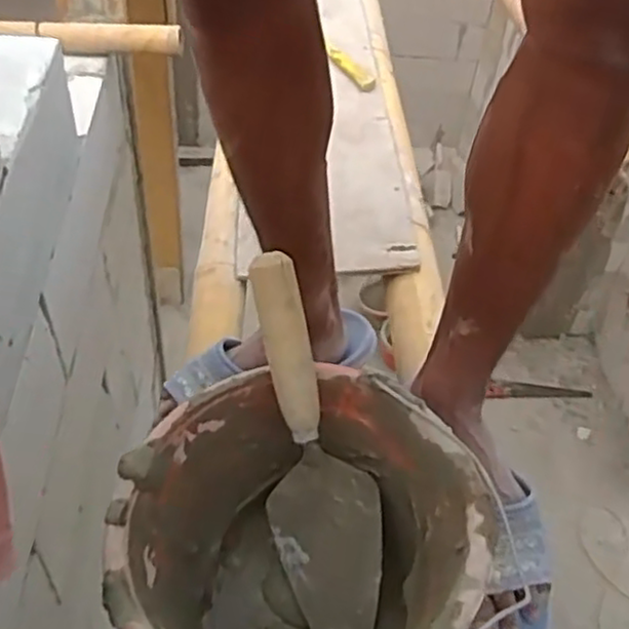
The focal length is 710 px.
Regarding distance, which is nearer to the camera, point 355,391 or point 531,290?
point 531,290

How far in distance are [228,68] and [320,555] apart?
1.190 ft

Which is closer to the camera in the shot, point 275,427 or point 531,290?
point 531,290

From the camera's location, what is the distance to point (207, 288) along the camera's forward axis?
0.787 m

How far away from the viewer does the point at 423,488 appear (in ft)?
1.717

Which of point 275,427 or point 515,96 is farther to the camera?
point 275,427

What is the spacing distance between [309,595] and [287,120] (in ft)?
1.168

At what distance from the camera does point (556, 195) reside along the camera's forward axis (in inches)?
16.47

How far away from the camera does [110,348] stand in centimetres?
140.6

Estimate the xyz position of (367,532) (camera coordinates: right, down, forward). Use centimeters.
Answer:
(4.3, 16.7, 55.0)

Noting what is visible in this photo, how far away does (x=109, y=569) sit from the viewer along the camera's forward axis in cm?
44.1

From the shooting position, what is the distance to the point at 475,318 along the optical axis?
0.526 meters

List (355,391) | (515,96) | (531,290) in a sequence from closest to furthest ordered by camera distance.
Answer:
(515,96)
(531,290)
(355,391)

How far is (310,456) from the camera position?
0.554 metres

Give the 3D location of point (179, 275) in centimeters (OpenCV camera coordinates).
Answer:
(-53.3, -15.9, 286.2)

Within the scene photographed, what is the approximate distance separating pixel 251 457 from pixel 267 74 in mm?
300

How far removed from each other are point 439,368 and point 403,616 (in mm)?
191

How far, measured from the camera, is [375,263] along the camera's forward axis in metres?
0.834

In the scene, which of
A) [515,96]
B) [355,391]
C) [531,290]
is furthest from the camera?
[355,391]

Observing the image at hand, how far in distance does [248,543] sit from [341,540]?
0.084m

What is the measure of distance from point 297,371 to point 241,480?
0.433 ft

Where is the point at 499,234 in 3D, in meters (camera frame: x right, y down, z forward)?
(0.124, -0.054, 0.465)

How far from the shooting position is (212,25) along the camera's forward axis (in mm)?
425
